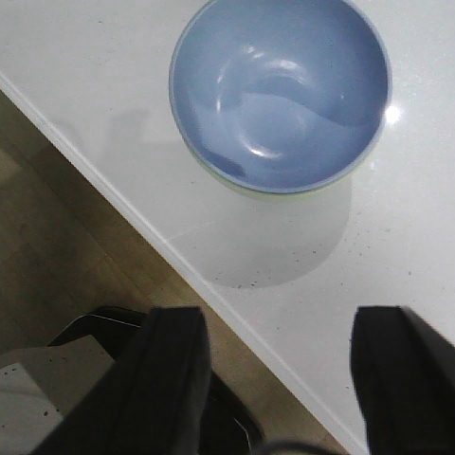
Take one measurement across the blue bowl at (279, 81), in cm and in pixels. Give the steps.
Real span ≈ 13.3 cm
Opposite edges: (170, 96), (388, 96)
Apparent span = 388 - 170 = 218 px
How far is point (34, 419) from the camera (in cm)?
62.8
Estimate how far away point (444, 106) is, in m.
0.360
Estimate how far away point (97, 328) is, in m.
1.015
